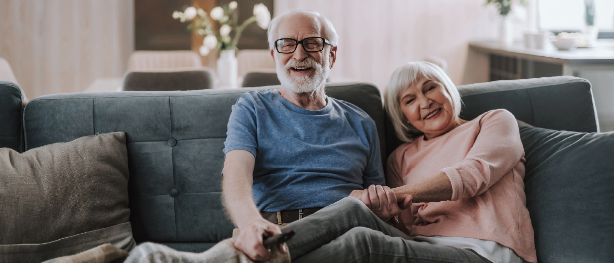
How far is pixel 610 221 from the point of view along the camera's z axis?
4.44 ft

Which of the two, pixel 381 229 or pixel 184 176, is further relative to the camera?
pixel 184 176

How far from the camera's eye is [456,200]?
4.68 ft

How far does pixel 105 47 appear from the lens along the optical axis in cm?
446

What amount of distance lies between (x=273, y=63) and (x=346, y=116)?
6.74ft

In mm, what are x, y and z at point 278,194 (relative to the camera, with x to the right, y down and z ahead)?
(-86, 187, 1476)

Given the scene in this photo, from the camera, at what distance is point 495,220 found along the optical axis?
134 centimetres

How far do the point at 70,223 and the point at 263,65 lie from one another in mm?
2466

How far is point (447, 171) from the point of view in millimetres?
1366

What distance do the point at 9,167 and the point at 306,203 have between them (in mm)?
826

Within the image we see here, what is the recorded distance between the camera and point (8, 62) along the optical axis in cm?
436

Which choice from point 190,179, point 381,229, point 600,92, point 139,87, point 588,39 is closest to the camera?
point 381,229

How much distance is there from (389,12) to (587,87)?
10.0ft

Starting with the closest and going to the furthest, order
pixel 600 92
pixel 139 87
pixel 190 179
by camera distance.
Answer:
pixel 190 179 → pixel 139 87 → pixel 600 92

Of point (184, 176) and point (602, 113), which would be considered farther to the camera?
point (602, 113)

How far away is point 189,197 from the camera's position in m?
1.59

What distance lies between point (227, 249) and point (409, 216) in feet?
2.19

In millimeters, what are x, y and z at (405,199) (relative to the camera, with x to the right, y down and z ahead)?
(273, 190, 1362)

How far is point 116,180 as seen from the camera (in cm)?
148

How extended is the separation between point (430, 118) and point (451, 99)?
0.30 feet

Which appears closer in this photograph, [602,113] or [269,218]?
[269,218]

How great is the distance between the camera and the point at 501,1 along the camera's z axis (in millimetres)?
4196

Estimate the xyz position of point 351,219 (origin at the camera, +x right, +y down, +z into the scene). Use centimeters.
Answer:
(11, 23, 126)
